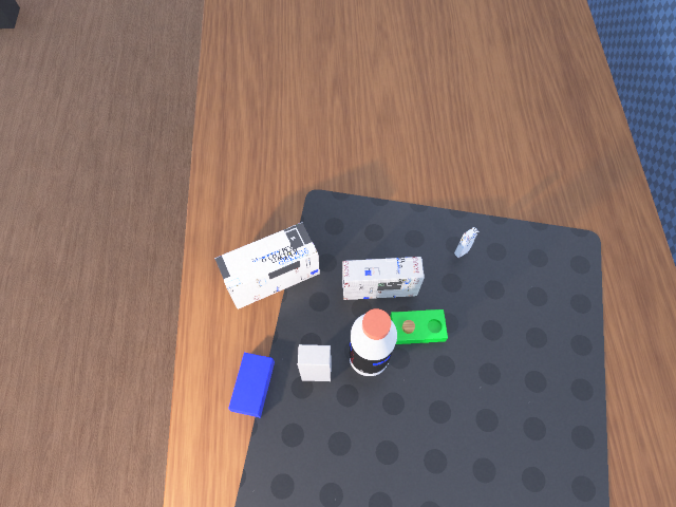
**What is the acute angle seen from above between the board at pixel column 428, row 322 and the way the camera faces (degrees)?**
86 degrees.

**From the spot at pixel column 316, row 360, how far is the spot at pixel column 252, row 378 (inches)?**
4.1 inches.

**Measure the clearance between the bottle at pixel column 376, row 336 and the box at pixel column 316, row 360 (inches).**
0.9 inches.

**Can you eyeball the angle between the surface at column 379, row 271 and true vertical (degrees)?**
90 degrees.

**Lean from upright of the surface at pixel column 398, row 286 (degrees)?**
0 degrees.

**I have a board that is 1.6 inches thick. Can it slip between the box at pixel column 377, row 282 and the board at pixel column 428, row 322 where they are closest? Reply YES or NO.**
NO.

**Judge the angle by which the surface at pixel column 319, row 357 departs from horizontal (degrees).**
0 degrees.

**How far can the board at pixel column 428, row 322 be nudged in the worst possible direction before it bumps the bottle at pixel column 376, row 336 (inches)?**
0.4 inches.

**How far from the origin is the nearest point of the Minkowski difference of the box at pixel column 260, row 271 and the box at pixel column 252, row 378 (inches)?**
2.6 inches.

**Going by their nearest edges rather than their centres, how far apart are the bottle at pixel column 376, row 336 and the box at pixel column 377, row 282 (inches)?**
2.0 inches.

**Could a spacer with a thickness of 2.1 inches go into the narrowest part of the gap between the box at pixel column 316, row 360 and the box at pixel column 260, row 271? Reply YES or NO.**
YES.

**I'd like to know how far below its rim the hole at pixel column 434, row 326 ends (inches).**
0.3 inches.

